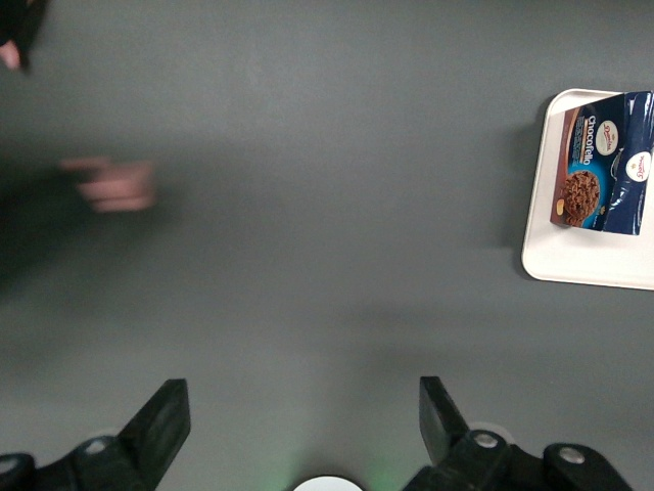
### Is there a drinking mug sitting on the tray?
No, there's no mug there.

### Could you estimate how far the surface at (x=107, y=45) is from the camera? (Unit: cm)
I'd say 47.9cm.

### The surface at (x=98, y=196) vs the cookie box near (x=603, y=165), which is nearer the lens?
The cookie box near (x=603, y=165) is closer to the camera.

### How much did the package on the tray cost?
The photo doesn't show a price, so I can't tell what it cost.

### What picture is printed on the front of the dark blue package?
A round brown cookie

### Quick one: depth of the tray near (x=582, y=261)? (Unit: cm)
54.3cm from the camera.

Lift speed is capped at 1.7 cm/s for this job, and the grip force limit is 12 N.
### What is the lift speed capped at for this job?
The lift speed is capped at 1.7 cm/s.

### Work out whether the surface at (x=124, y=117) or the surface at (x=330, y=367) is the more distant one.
The surface at (x=330, y=367), it's more distant.

